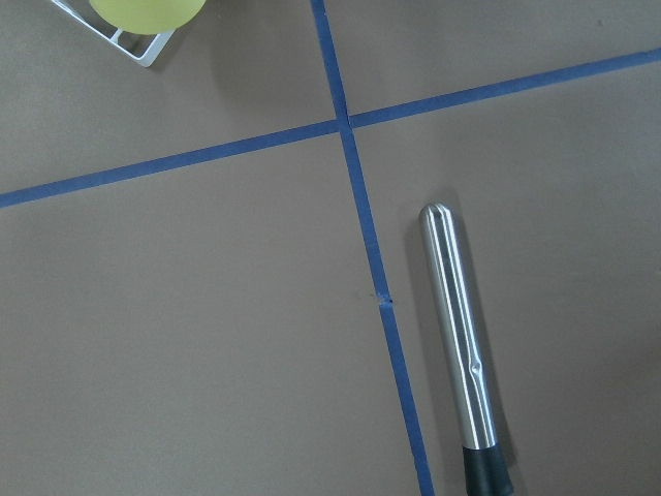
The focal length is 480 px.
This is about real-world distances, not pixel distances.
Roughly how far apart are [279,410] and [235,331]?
6.8 cm

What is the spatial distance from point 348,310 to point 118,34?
26.8 cm

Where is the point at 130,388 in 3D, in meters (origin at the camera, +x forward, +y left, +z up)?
(0.361, 0.151, -0.103)

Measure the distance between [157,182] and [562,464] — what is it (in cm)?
36.9

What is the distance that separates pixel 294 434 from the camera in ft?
1.178

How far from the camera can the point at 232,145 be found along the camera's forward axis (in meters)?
0.363

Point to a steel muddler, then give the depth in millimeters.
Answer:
(459, 342), 344 millimeters

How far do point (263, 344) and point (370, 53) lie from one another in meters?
0.234

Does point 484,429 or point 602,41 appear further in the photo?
point 602,41

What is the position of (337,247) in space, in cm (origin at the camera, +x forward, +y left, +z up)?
(36.1, -0.5, 0.3)

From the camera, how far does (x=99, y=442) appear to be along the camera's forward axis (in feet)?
1.183

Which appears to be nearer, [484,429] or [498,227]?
[484,429]

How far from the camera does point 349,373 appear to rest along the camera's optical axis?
0.359 metres

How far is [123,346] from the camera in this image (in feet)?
1.187

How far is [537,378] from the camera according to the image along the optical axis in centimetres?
35.8

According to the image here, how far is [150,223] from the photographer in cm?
36.3

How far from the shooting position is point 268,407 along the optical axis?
0.360m
